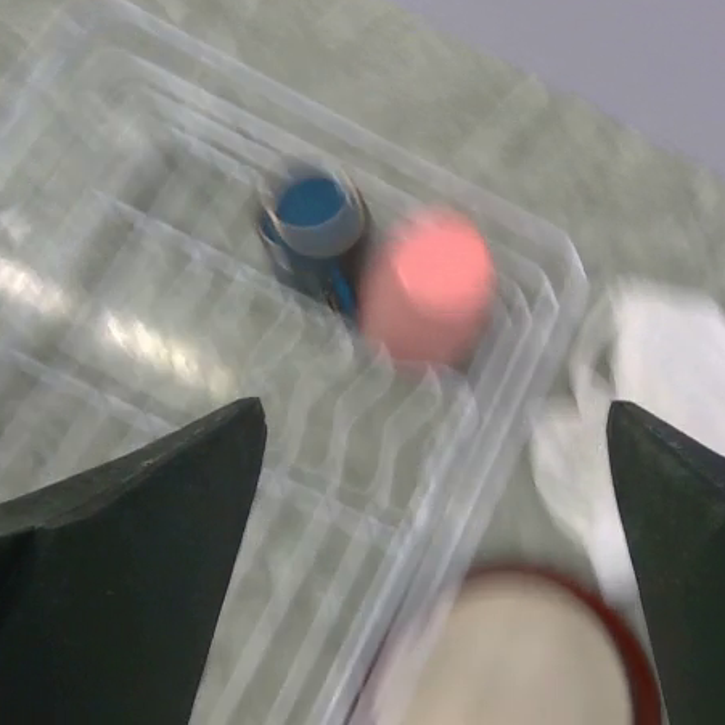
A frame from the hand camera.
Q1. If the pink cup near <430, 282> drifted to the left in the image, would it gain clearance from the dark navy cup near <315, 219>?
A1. no

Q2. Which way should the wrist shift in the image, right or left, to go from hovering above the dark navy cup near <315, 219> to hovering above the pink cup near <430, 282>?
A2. right

